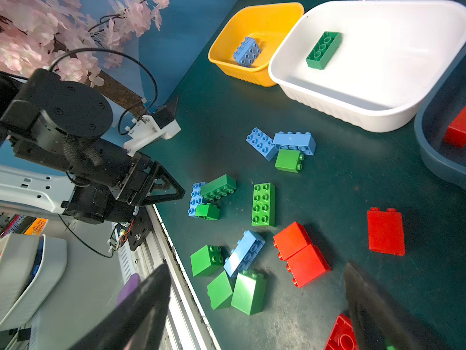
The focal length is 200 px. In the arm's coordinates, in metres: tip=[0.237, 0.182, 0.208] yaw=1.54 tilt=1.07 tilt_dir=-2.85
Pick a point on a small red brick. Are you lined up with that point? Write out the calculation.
Small red brick: at (342, 336)
Spot straight below the gripper: (328, 276)
Gap right in the picture ≈ 0.008 m
Gap up in the picture ≈ -0.051 m
Picture right, in the arm's axes = (cos(yaw), sin(yaw)) = (cos(1.54), sin(1.54)) = (0.031, 1.000)
Picture up, in the arm's axes = (-sin(yaw), cos(yaw)) = (-1.000, 0.031)
Move = gap right · picture right + gap up · picture up = 0.008 · (0.031, 1.000) + (-0.051) · (-1.000, 0.031) = (0.051, 0.006) m
New position = tip + move = (0.237, 0.182) + (0.051, 0.006) = (0.288, 0.188) m
Length of the move = √(0.051² + 0.006²) = 0.051 m
Lined up (within 0.02 m)? 0.051 ≥ 0.02, so no
